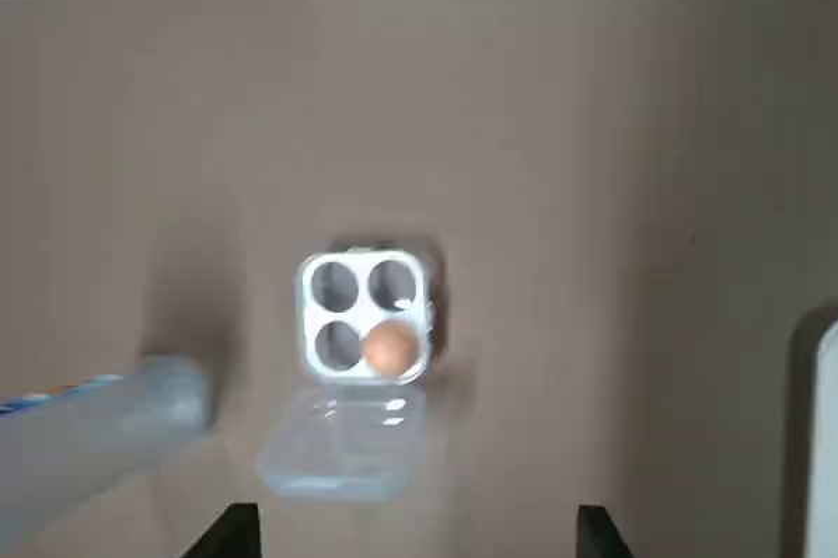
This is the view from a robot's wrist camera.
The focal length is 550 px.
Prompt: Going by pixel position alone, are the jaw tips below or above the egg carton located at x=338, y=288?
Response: below

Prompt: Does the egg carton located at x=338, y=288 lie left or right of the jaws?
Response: left

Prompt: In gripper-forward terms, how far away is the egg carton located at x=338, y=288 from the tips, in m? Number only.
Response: 0.287

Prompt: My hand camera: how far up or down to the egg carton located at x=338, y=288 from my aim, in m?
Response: 0.054 up

